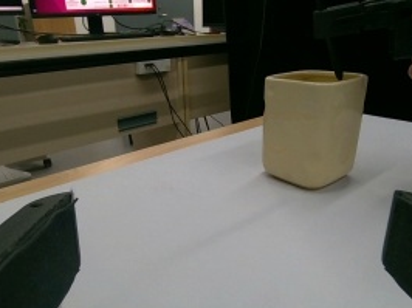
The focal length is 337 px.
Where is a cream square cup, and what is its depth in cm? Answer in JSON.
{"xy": [313, 127], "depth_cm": 31.7}
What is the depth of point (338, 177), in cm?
35.7
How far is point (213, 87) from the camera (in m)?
1.733
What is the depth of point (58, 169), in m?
1.985
